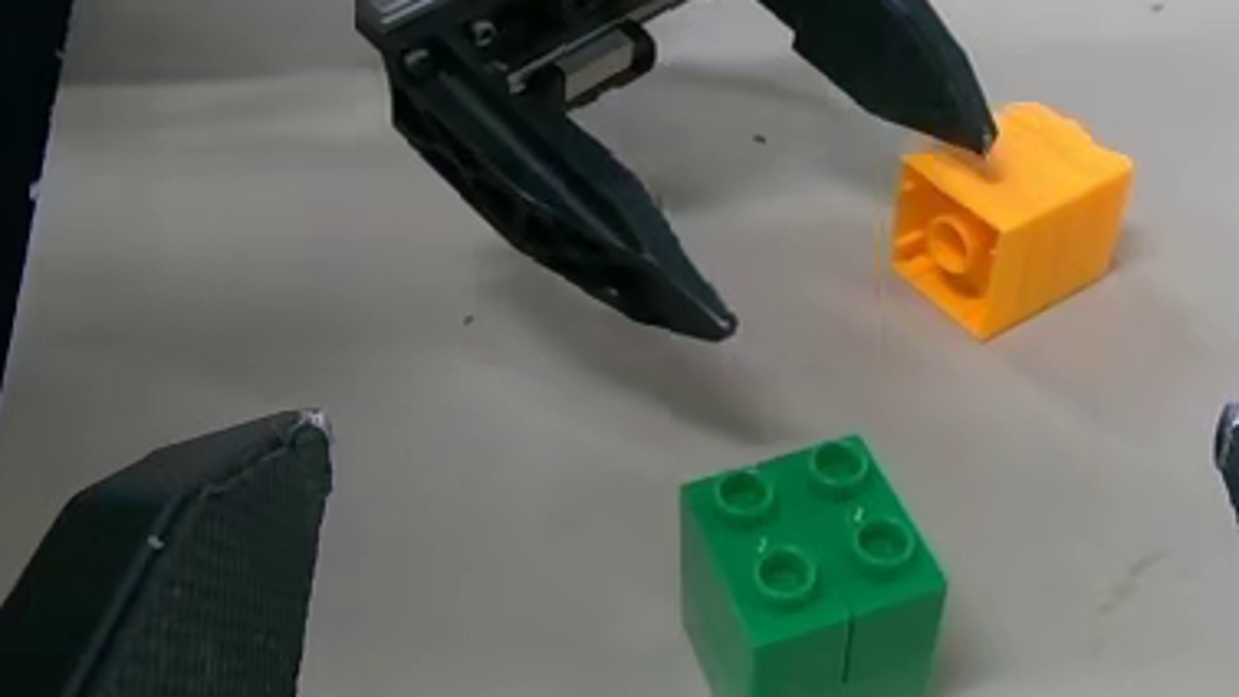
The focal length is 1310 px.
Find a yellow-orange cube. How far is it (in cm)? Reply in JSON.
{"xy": [1004, 231], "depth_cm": 25.5}
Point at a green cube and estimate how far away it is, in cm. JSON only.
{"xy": [813, 576], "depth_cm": 18.7}
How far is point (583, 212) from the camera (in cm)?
22.8
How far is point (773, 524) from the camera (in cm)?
19.7
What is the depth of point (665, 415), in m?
0.263
